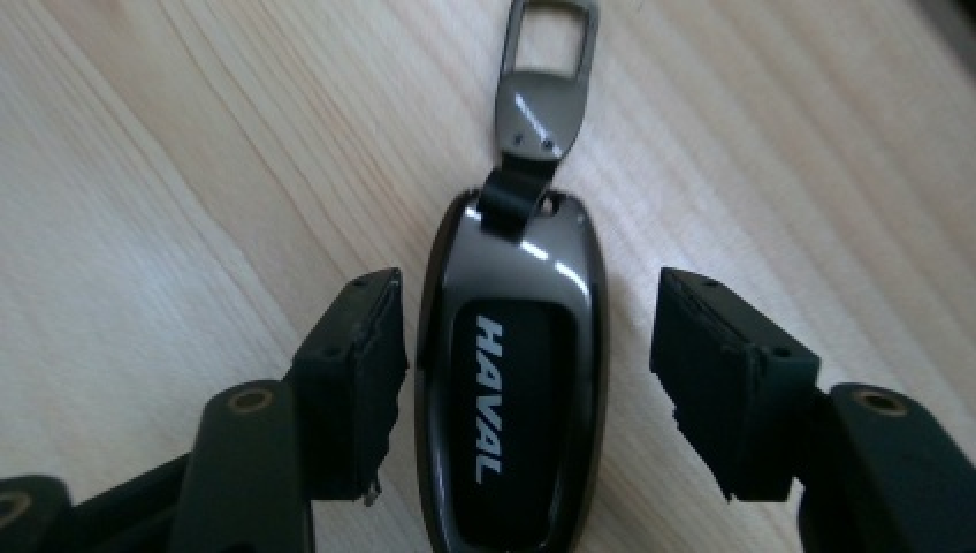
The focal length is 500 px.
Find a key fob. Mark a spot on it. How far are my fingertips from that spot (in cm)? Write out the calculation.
Where the fingertips would meet: at (526, 305), depth ≈ 11.2 cm
Key fob: at (514, 381), depth ≈ 10.3 cm
Ahead = object depth − fingertip depth = 10.3 − 11.2 = -0.9 cm
Right of the fingertips ≈ -0.3 cm
Down from the fingertips ≈ 1.5 cm
Total distance = √(ahead² + right² + down²) = √((-0.9)² + (-0.3)² + 1.5²) = 1.8 cm
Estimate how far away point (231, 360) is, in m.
0.123
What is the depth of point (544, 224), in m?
0.103
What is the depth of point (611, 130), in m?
0.122
